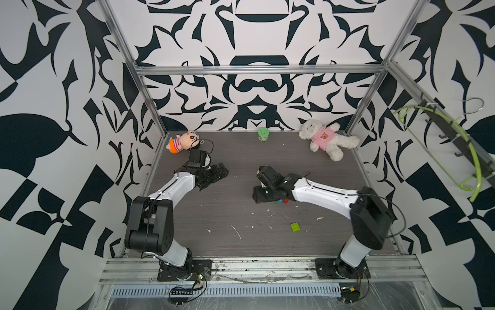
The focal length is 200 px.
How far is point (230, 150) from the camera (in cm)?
125.9
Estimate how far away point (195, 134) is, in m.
1.097
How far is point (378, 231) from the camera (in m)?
0.465
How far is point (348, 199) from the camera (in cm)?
49.4
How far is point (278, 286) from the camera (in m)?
0.727
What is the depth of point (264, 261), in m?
0.785
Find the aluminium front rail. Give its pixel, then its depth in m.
(389, 271), 0.751 m
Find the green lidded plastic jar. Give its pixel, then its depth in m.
(263, 132), 1.155 m
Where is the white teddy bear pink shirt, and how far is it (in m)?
(325, 138), 1.085 m
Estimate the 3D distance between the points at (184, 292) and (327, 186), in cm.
66.1
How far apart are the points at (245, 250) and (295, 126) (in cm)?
76.6
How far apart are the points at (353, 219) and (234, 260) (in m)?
0.524
